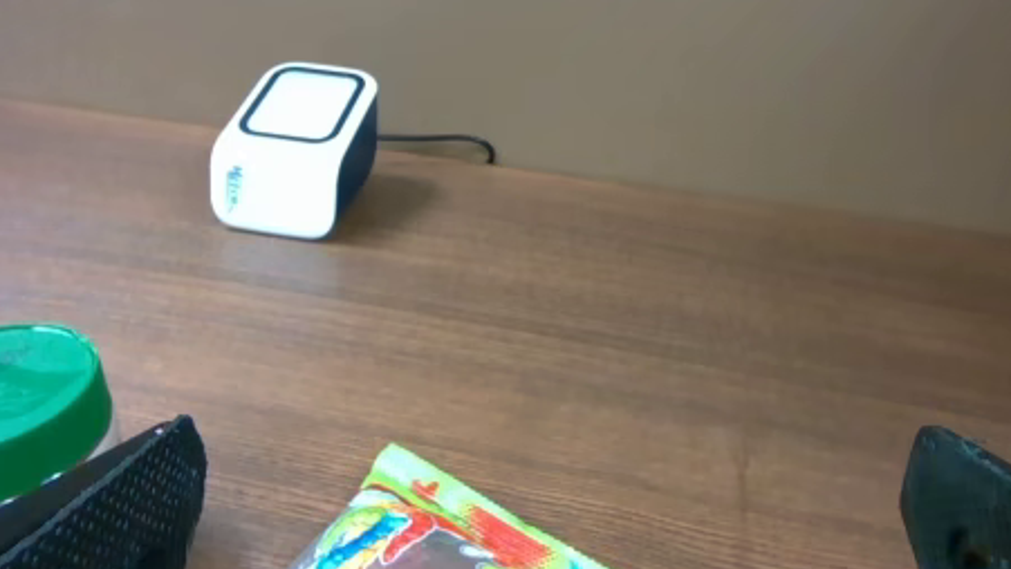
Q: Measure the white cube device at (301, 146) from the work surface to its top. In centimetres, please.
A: 8.6 centimeters
